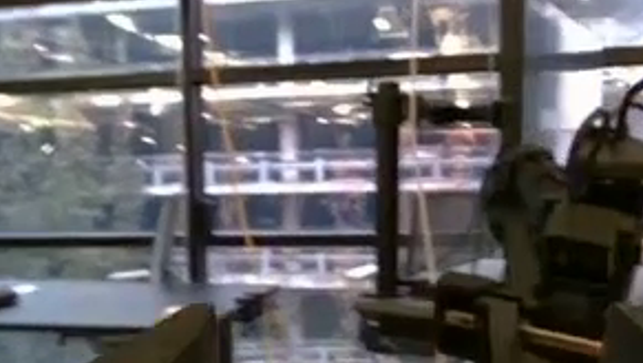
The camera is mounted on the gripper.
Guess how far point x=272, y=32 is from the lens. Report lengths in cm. 265.4cm
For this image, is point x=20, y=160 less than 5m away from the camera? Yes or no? yes
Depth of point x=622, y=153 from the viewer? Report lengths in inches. 18.7in
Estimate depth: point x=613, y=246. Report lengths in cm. 45.7cm
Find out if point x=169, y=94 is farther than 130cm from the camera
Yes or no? yes
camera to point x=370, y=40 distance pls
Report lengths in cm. 257.8cm
